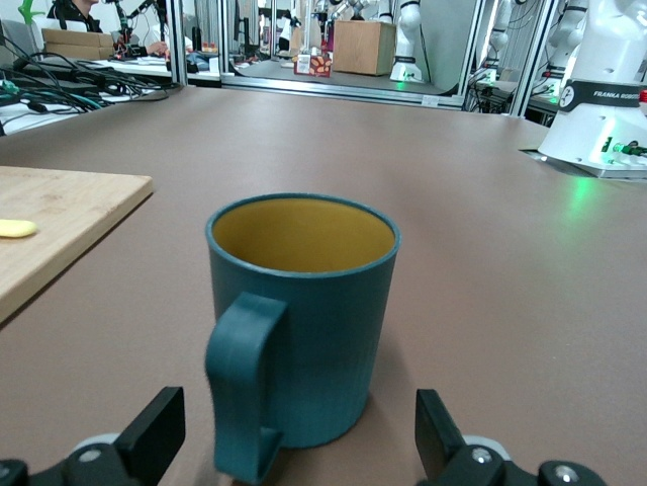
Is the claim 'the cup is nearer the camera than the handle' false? Yes.
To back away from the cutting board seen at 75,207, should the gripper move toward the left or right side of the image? Right.
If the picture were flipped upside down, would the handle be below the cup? No.
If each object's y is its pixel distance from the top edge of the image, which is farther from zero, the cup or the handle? The handle.
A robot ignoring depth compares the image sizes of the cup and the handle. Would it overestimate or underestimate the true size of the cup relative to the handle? Underestimate.
